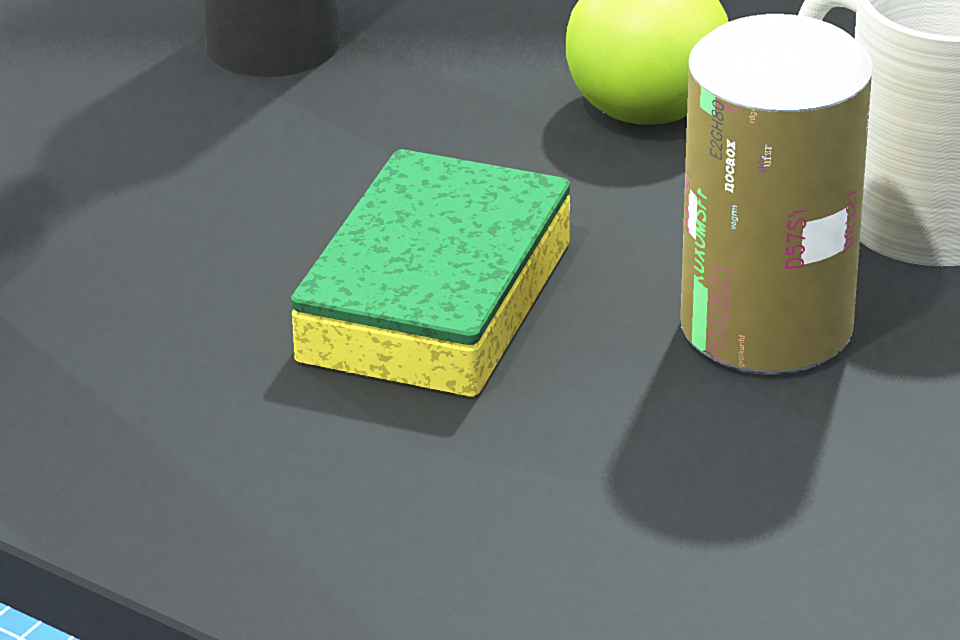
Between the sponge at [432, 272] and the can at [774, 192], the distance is 13.8 centimeters.
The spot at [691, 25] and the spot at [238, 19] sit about 20.2 centimeters from each other.
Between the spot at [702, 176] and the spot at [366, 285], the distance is 13.4 centimeters.
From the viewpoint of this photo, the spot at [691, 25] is 124.5 centimeters away.
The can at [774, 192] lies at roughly 108.2 centimeters from the camera.
